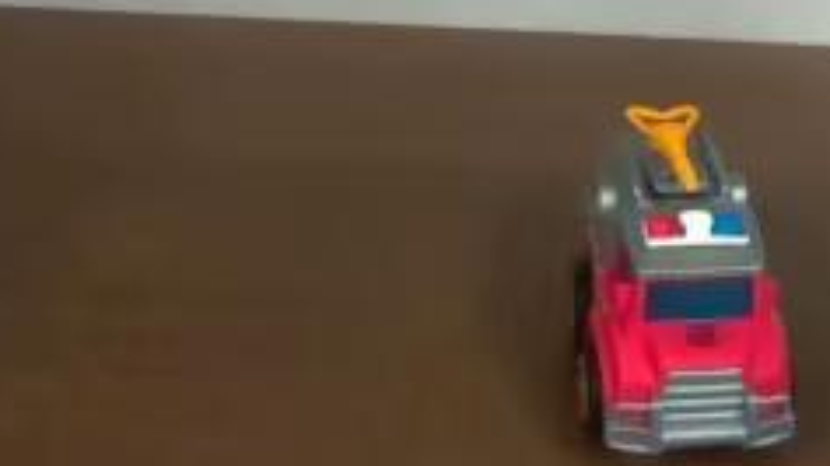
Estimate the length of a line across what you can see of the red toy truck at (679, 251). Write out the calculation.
Real size ≈ 11.2 cm
Edges: (674, 110), (687, 446)
Size in pixels = √((687 − 674)² + (446 − 110)²) = 336 px
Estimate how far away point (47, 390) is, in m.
0.367
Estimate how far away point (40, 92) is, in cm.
55.5
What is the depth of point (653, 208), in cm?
34.1
